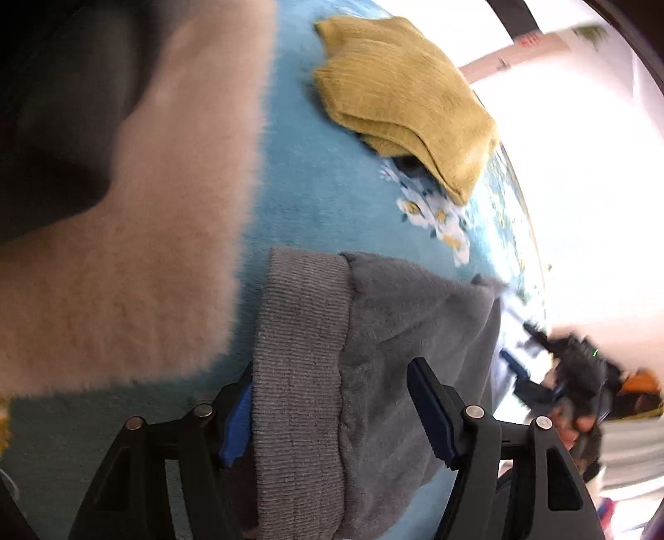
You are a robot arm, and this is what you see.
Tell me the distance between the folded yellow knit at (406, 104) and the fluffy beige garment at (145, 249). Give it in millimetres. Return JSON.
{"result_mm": 230}
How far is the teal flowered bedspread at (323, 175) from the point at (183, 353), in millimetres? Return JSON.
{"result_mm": 157}
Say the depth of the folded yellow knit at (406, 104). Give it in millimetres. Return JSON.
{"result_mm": 180}
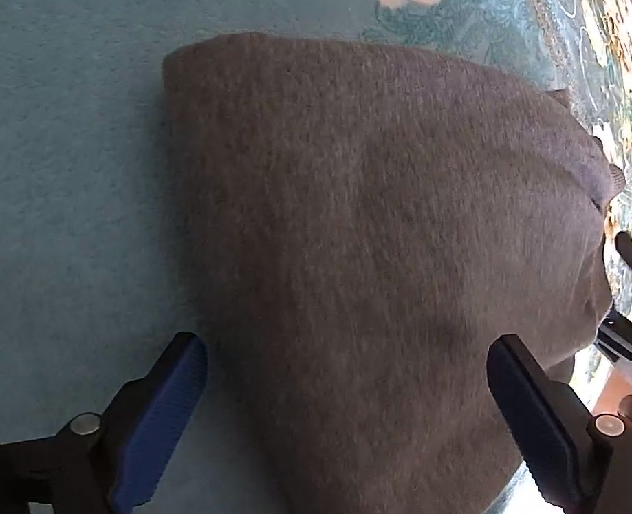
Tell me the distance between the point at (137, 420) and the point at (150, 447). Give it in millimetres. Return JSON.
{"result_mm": 7}
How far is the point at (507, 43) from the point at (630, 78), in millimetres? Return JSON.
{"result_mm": 443}
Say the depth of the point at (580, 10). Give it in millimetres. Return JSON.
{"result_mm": 268}
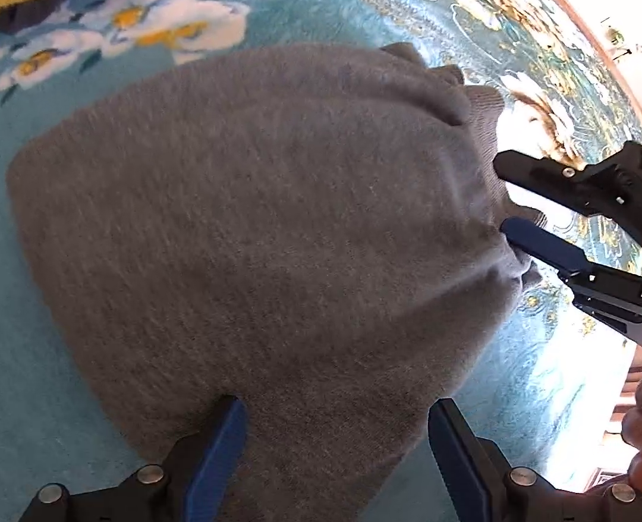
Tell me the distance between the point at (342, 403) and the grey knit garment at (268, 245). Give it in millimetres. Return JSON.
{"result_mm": 62}
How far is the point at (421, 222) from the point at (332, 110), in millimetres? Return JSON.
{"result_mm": 63}
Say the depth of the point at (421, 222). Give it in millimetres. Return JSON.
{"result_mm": 157}
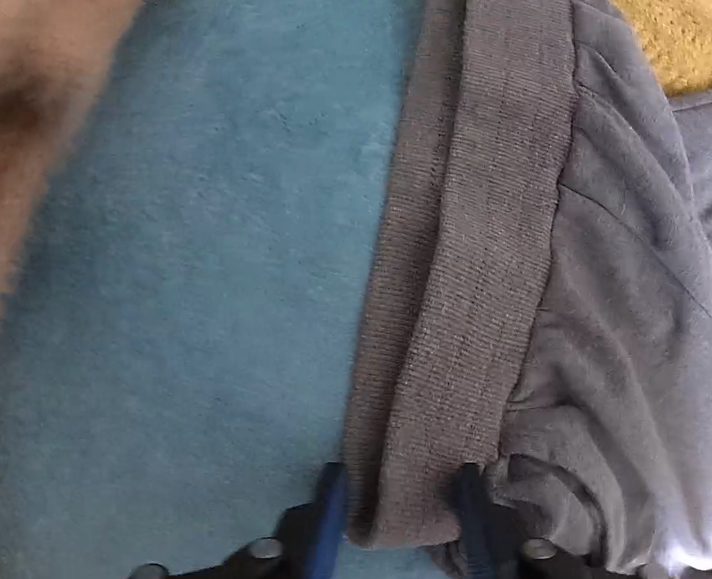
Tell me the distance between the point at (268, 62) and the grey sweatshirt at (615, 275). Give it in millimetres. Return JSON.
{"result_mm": 140}
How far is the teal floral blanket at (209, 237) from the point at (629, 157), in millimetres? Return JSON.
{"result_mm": 135}
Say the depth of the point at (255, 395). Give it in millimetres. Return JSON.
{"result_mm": 114}
